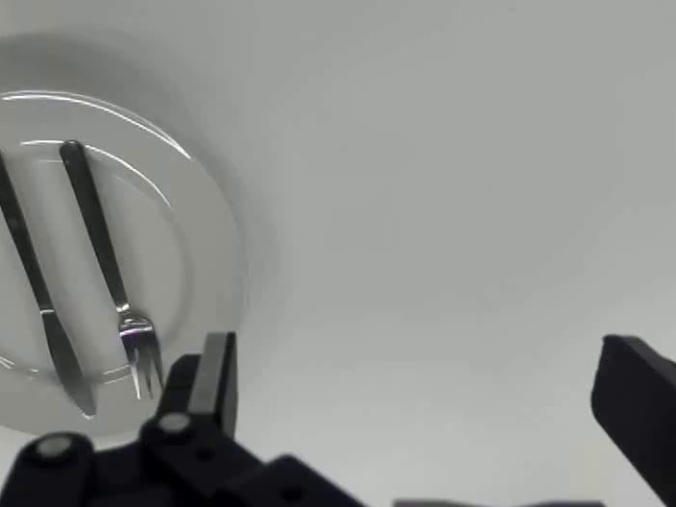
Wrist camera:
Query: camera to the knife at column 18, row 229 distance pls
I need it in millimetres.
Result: Around 422 millimetres
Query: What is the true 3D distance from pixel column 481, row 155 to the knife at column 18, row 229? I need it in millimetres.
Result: Around 318 millimetres
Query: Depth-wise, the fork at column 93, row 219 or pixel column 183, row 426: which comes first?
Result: Pixel column 183, row 426
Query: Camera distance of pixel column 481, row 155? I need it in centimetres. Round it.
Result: Around 47 centimetres
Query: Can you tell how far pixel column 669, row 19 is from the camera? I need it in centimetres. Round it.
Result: Around 45 centimetres
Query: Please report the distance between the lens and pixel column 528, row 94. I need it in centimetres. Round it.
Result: Around 46 centimetres
